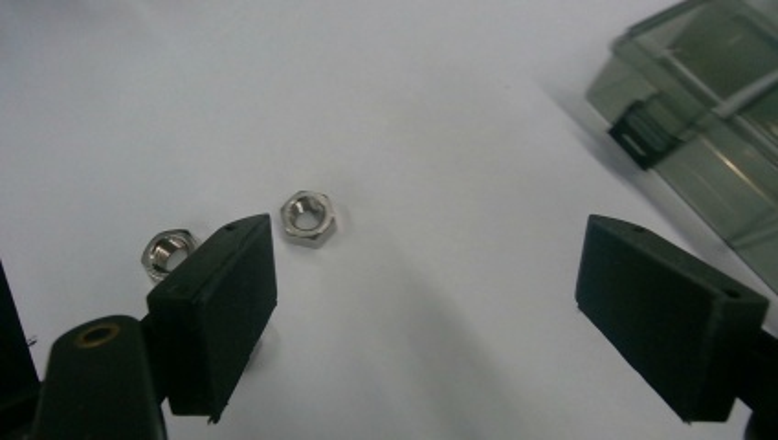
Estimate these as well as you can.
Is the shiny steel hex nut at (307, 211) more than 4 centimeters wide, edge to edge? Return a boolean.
False
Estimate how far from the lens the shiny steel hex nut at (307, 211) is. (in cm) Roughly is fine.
18 centimeters.
